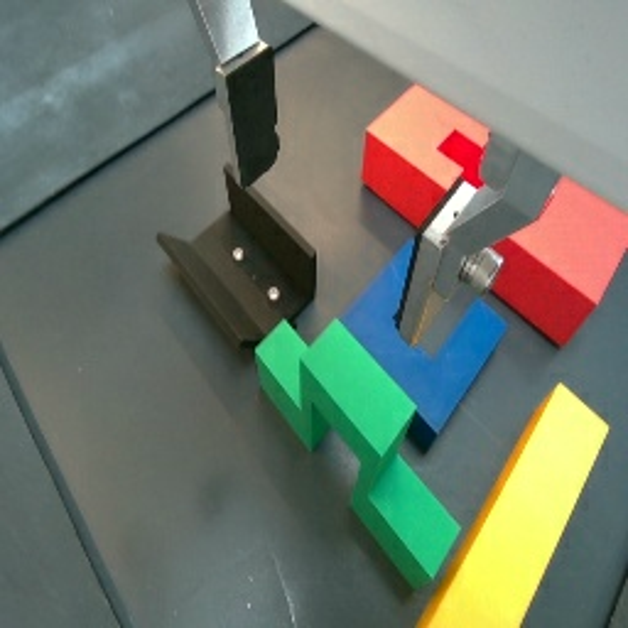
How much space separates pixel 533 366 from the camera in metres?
0.326

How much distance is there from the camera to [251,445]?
0.298 meters

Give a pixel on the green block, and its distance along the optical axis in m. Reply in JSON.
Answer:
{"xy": [364, 442], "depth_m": 0.202}

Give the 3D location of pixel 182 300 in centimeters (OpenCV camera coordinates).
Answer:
(-11.6, -0.9, 35.7)

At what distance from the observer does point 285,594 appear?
253mm

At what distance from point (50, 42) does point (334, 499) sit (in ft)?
1.483

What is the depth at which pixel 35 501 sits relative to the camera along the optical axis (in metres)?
0.265

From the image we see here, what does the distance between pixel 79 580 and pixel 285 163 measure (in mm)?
345

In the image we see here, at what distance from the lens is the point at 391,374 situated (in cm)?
29.0

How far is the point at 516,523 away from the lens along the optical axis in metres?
0.237

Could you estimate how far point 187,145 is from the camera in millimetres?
452

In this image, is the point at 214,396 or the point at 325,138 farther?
the point at 325,138

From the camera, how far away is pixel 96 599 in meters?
0.246

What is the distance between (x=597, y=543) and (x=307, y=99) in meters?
0.445

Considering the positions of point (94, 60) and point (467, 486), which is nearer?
point (467, 486)

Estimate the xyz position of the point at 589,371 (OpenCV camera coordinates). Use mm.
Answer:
(241, 37, 323)

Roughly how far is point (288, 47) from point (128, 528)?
494 millimetres

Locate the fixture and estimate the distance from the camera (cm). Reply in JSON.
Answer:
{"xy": [241, 266], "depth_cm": 36.5}

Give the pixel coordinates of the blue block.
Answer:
[430,356]

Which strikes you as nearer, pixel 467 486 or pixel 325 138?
pixel 467 486
